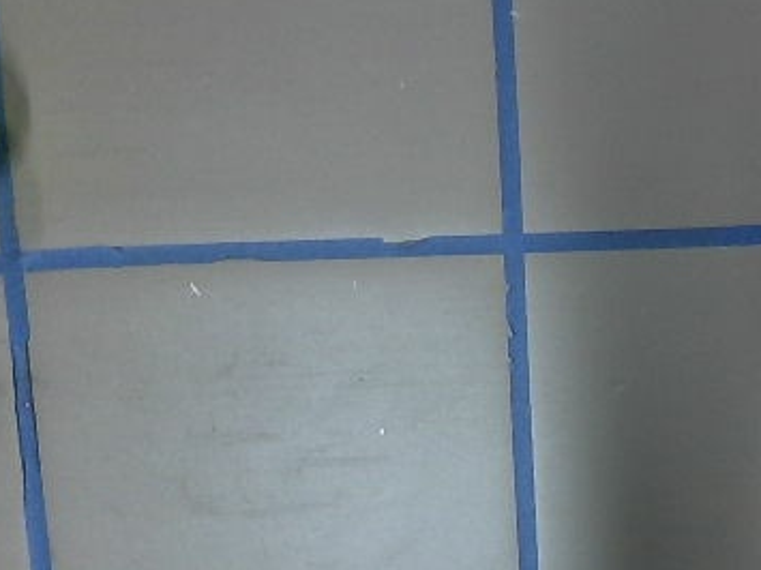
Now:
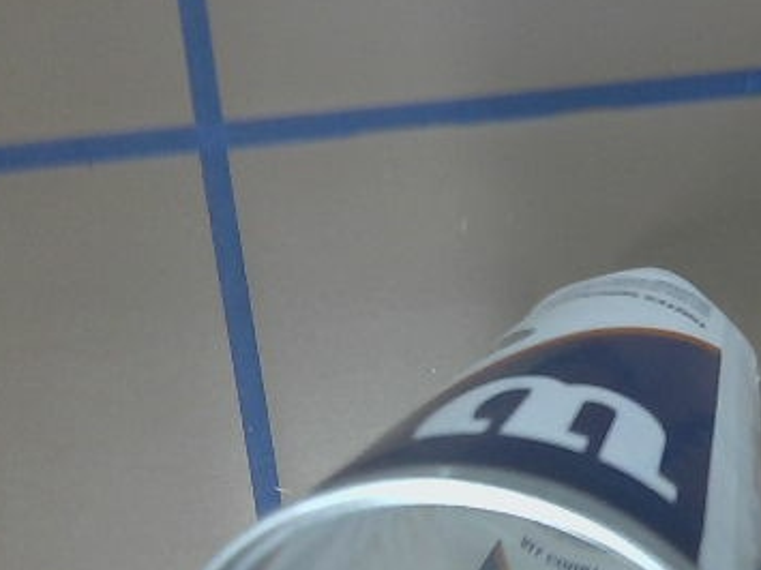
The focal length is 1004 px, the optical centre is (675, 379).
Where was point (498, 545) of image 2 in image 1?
out of view
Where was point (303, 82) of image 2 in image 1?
out of view
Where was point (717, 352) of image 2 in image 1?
out of view
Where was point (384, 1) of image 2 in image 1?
out of view
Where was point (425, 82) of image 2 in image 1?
out of view
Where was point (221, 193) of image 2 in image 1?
out of view
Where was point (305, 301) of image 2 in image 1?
out of view
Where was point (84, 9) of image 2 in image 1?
out of view
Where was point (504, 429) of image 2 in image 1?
out of view
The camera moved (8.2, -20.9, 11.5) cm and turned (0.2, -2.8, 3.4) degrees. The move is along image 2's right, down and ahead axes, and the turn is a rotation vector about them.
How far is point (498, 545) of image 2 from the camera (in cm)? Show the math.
Same point in image 1: out of view, so can't triangulate
Depth ≈ 21.3 cm
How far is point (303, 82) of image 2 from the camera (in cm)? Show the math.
Same point in image 1: out of view, so can't triangulate
Depth ≈ 35.1 cm
